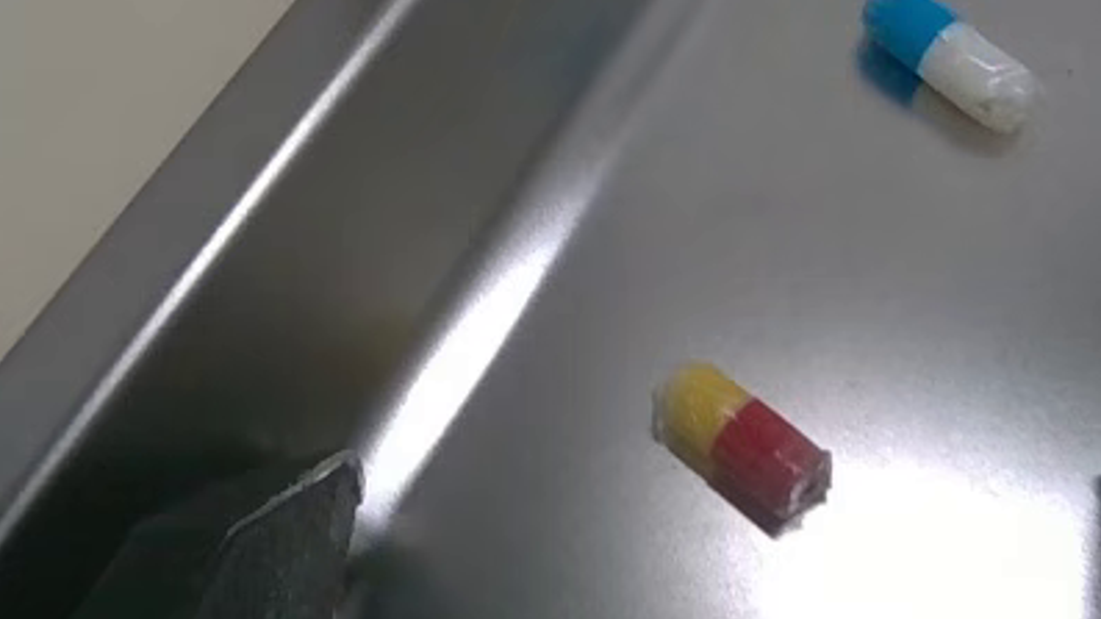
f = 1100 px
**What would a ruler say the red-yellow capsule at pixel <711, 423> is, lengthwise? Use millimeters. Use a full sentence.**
The overall length of the red-yellow capsule at pixel <711, 423> works out to 19mm.

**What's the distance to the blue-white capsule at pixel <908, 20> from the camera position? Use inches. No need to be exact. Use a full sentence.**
The blue-white capsule at pixel <908, 20> lies at roughly 5in from the camera.

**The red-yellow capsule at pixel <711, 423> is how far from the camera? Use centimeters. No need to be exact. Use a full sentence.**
Relative to the camera, the red-yellow capsule at pixel <711, 423> sits at a depth of 10cm.

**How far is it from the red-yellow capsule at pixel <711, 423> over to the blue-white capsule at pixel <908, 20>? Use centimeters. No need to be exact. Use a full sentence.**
The distance from the red-yellow capsule at pixel <711, 423> to the blue-white capsule at pixel <908, 20> is 5cm.

